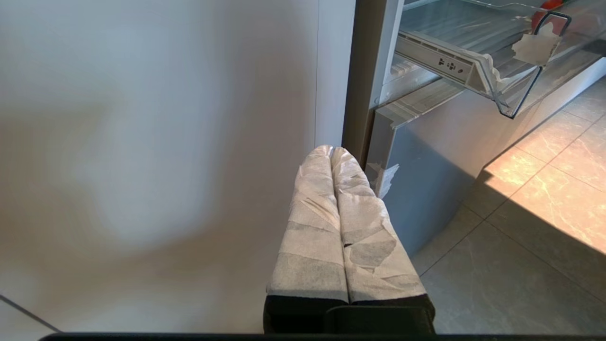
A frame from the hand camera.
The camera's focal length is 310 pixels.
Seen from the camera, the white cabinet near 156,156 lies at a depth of 348 mm.
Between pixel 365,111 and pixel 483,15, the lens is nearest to pixel 365,111.
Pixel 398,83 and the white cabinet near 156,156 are 416 mm apart.
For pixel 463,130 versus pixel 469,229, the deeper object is pixel 469,229.
